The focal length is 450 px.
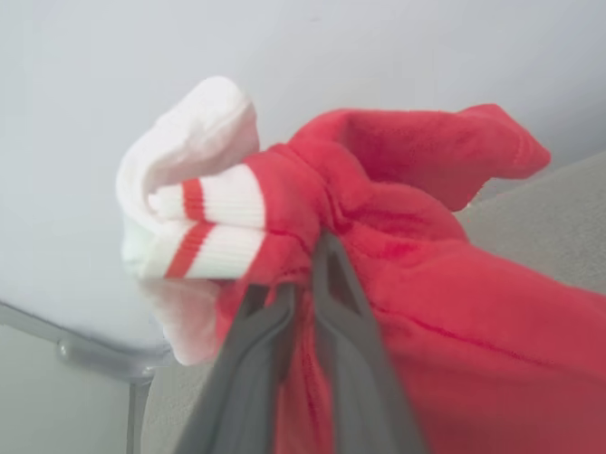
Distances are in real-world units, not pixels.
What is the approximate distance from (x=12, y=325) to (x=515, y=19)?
2.519 ft

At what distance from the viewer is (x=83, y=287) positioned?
666 millimetres

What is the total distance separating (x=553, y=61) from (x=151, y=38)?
41.8cm

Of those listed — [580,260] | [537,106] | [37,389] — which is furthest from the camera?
[37,389]

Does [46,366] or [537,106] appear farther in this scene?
[46,366]

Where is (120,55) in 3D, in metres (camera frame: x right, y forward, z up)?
(-0.169, 0.408, 0.160)

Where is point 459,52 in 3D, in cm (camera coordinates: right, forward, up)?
(16.2, 44.4, 18.2)

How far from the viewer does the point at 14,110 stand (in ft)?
1.44

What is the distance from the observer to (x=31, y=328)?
685mm

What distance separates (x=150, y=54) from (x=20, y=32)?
4.28 inches

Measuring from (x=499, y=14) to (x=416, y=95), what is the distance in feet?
0.36

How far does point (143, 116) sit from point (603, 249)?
1.485 feet

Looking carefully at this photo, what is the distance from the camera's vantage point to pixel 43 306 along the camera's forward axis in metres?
0.69

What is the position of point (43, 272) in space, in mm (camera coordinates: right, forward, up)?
(-364, 631, -64)

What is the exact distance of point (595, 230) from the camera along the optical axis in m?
0.38

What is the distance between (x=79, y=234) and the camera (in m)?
0.58

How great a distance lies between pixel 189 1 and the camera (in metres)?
0.38

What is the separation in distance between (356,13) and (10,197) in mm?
441

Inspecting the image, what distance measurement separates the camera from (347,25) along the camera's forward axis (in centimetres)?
41.0

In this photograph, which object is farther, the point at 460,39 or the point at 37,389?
the point at 37,389

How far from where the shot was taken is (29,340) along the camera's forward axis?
0.68m

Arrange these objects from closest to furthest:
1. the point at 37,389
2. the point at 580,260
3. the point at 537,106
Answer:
the point at 580,260, the point at 537,106, the point at 37,389

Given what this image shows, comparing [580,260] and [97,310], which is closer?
[580,260]
